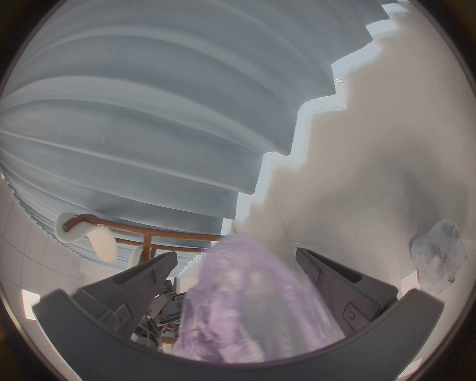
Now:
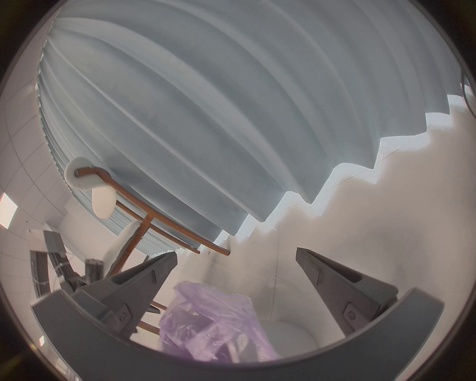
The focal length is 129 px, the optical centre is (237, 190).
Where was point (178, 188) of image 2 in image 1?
[161, 198]
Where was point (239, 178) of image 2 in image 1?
[210, 161]
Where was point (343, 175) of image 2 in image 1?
[309, 113]
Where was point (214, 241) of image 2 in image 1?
[221, 233]
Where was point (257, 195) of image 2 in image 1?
[236, 169]
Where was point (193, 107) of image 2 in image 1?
[137, 114]
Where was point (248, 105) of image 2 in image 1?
[182, 85]
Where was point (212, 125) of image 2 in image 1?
[162, 123]
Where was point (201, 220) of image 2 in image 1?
[199, 219]
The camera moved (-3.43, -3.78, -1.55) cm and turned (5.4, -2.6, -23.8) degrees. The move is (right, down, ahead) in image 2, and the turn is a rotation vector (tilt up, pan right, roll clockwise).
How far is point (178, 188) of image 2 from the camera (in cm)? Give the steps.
Same point in image 1: (161, 198)
Lens distortion: too large to triangulate
Estimated depth ≈ 47.2 cm
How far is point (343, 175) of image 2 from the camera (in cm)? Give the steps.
Same point in image 1: (309, 113)
Lens distortion: too large to triangulate
Estimated depth ≈ 34.1 cm
